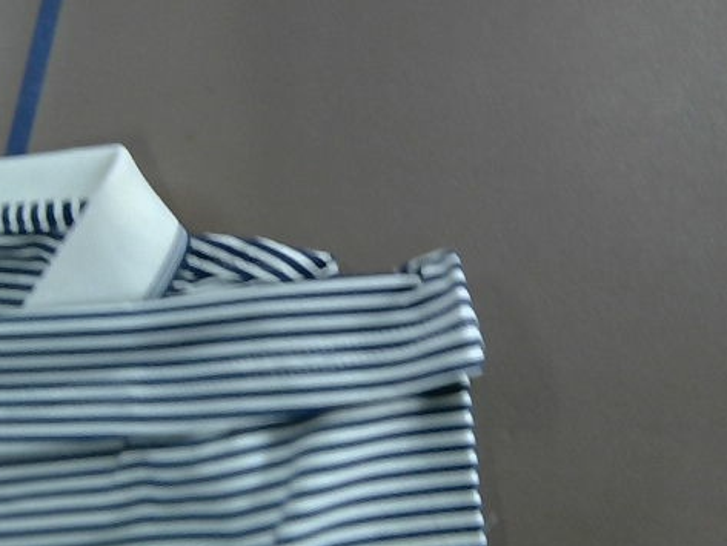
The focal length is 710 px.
Q1. How distant is point (65,436) from point (232,251) in mm?
A1. About 85 millimeters.

Q2. Tell me the distance from the viewpoint to point (219,25). Report lengths in mm.
A2. About 280 millimeters.

Q3. How far does point (136,105) lie from the point of view of this shot in mm?
A3. About 280 millimeters.

Q4. What is the distance between the camera and point (88,245) in mm?
A4. About 261 millimeters.

Q5. what is distance of point (334,116) to the camera
Report lengths in mm.
A5. About 263 millimeters.

